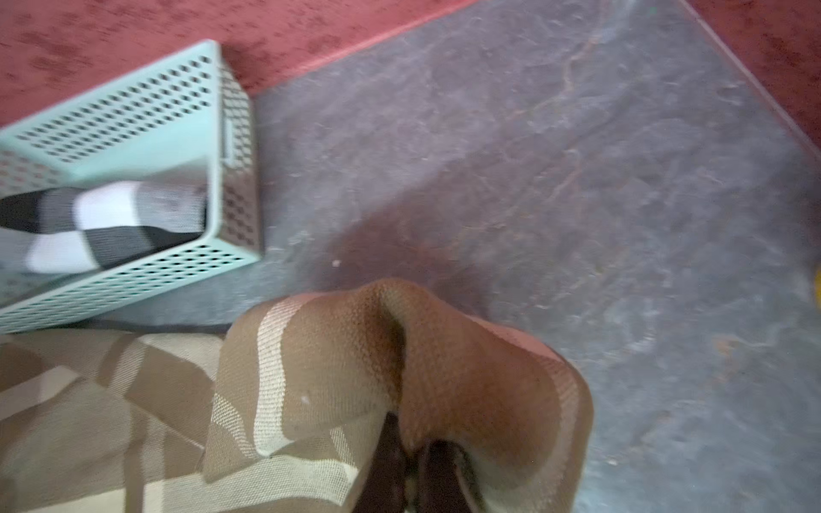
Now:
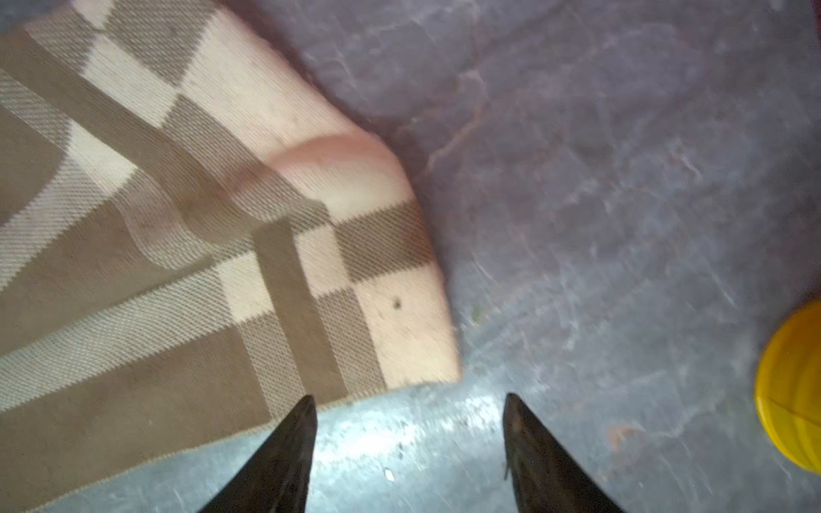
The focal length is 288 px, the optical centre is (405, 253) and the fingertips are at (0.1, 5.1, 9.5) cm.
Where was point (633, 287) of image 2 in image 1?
[701, 247]
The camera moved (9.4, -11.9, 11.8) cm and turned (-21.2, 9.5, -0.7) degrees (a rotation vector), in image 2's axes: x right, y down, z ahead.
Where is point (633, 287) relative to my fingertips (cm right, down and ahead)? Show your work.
In image 1: (701, 247)
Lens distortion: small
With the camera's turn undone = (701, 247) rotated by (21.2, -9.5, 0.7) degrees = (633, 146)
Parallax in y = 146 - 287 = -141 px
Pixels from centre = 146 - 253 = -107 px
Depth = (focal length * move down - pixels from centre * move ahead) / parallax = (288 * (-11.9) - (-107) * 11.8) / (-141) = (-3427.2 - (-1262.6)) / (-141) = -2164.6 / (-141) = 15.4 cm
Right of the camera = (x - centre x) * depth / focal length = (633 - 405) * 15.4 / 288 = 12.2 cm
Down from the camera = (y - centre y) * depth / focal length = (287 - 253) * 15.4 / 288 = 1.8 cm
From the fingertips = (right, down, depth) - fingertips = (12.2, 1.8, 15.4) - (0.1, 5.1, 9.5) = (12.1, -3.3, 5.9) cm
Is that point where the fingertips would close? no
